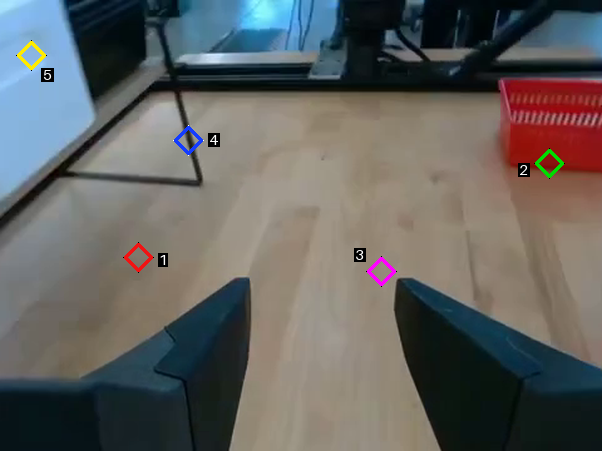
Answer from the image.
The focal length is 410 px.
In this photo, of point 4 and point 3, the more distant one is point 4.
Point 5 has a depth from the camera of 11 in.
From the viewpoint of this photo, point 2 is 18 in away.
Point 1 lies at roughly 16 in from the camera.
